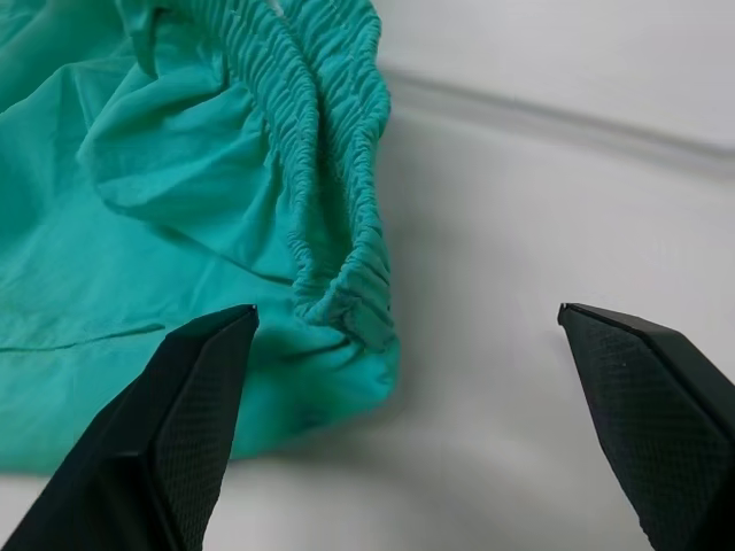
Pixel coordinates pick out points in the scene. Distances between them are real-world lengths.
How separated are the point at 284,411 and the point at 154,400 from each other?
4.3 centimetres

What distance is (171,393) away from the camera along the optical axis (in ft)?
0.211

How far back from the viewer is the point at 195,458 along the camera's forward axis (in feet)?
0.223

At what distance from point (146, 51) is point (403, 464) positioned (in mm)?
155

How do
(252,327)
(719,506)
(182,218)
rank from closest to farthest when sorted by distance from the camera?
1. (719,506)
2. (252,327)
3. (182,218)

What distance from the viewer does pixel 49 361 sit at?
0.124 meters

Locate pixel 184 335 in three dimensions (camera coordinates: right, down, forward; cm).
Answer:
(-3.1, 1.1, 7.9)

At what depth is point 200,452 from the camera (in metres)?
0.069

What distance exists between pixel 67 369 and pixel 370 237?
0.306ft

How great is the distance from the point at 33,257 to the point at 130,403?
4.25 inches

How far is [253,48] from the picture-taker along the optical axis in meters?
0.130

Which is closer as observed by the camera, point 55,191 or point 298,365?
point 298,365

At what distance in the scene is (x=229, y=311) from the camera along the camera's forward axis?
3.63 inches

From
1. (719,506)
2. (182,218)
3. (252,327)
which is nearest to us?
(719,506)

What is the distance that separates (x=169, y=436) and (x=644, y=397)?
0.240ft

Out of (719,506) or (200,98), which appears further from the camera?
(200,98)

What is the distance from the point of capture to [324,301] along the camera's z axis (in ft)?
0.300

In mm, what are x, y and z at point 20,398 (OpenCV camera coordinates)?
(-92, 33, 120)

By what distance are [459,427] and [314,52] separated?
10.2 cm

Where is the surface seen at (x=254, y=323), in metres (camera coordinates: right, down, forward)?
(-0.022, 0.010, 0.092)

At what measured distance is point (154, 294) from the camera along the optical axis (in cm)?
12.7

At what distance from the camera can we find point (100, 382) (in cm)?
11.6

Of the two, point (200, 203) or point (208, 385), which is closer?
point (208, 385)
